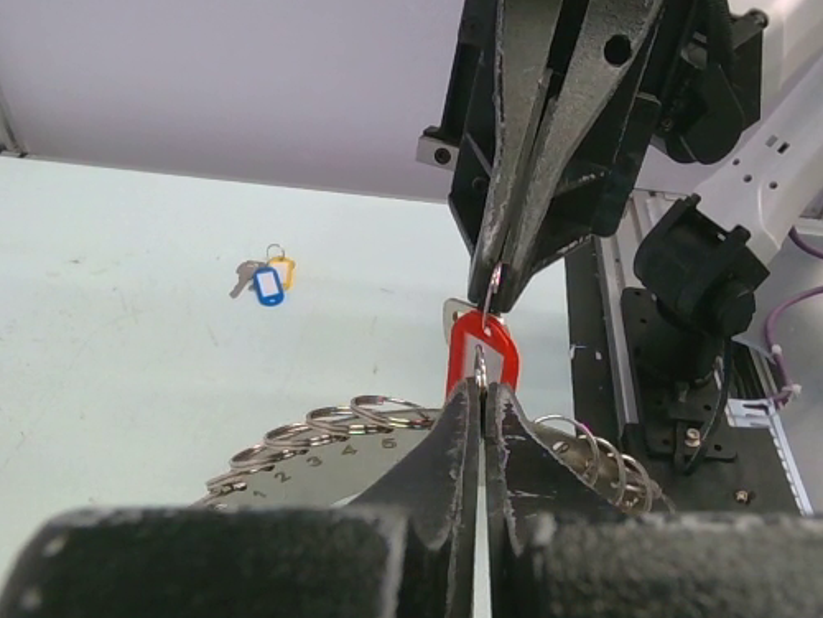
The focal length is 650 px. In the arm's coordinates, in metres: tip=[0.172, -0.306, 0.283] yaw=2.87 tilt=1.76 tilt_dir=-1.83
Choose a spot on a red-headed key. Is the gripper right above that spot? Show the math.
Red-headed key: pixel (474, 330)
Spot straight below the gripper: below the image
Error right in the image: about -0.002 m
Error up in the image: about 0.025 m
Image right, in the arm's axes = (cos(yaw), sin(yaw)) = (cos(2.87), sin(2.87)) = (-0.963, 0.268)
Image up, in the arm's axes = (-sin(yaw), cos(yaw)) = (-0.268, -0.963)
Move = error right * image right + error up * image up = -0.002 * (-0.963, 0.268) + 0.025 * (-0.268, -0.963) = (-0.005, -0.025) m
Goal = tip + move = (0.172, -0.306) + (-0.005, -0.025) = (0.167, -0.331) m
Distance to move = sqrt((-0.005)^2 + (-0.025)^2) = 0.025 m
Lined up (within 0.02 m)? 0.025 >= 0.02, so no
